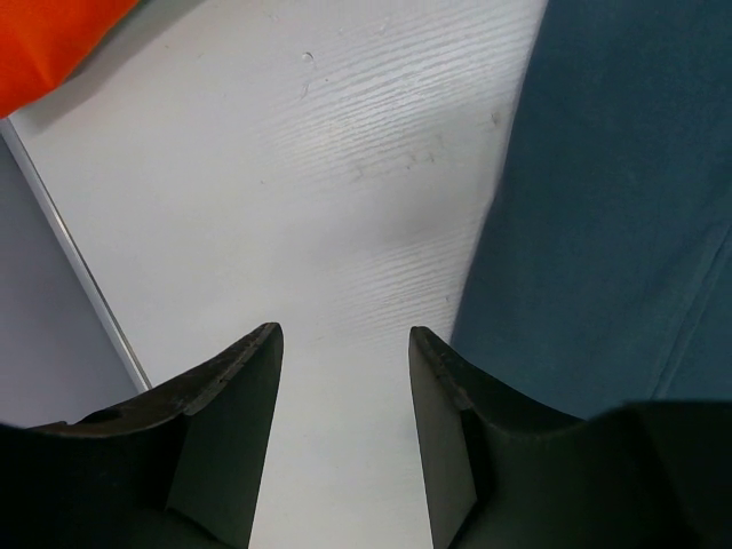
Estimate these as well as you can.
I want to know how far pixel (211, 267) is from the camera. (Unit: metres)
0.287
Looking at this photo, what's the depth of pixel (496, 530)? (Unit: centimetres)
6.4
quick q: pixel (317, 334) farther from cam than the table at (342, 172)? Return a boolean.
true
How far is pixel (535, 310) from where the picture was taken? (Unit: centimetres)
25.2
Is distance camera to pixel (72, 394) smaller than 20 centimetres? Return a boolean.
false
